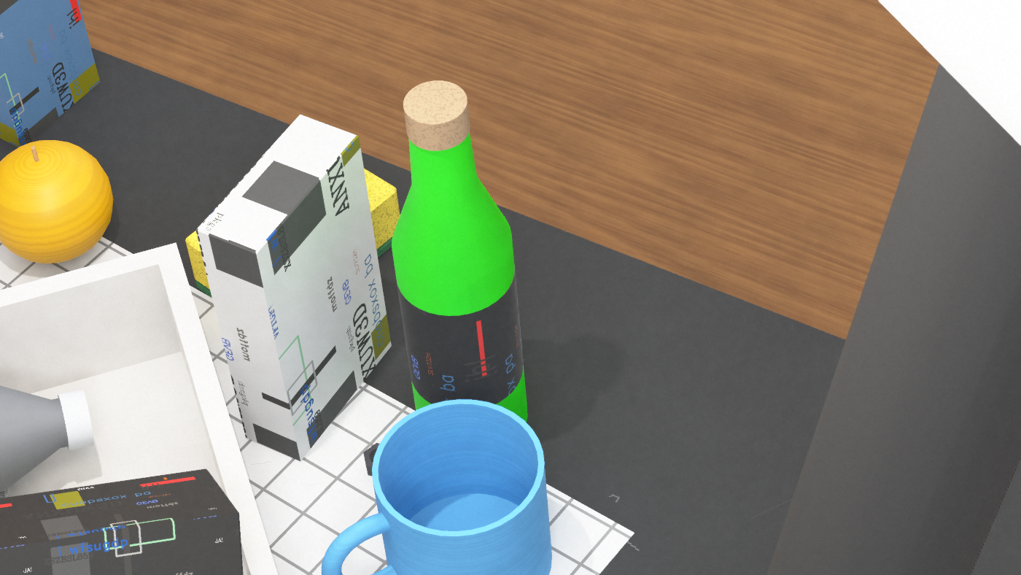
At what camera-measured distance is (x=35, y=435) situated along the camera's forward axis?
3.760ft

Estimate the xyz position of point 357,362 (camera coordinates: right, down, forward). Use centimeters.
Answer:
(-8.3, 4.1, 121.1)

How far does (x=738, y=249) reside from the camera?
219.4 centimetres

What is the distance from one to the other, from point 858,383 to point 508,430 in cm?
43.6

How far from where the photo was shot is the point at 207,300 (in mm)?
1275

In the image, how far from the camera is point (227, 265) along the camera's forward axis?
42.99 inches

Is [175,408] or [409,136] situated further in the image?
[175,408]

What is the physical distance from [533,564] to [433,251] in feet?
0.539

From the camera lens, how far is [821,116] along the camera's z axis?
2314 mm

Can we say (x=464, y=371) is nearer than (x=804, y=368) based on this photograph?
Yes

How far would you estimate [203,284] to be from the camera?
1.275 metres

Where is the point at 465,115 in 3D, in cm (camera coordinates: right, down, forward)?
(-2.1, -8.0, 103.4)

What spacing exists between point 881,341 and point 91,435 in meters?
0.590

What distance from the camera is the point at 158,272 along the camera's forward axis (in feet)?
3.929

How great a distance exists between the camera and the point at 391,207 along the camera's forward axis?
127.5 cm

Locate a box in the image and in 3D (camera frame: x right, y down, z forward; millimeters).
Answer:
(297, 285), at (-107, -1, 1119)

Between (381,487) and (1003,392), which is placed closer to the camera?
(1003,392)

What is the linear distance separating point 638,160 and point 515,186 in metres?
0.130
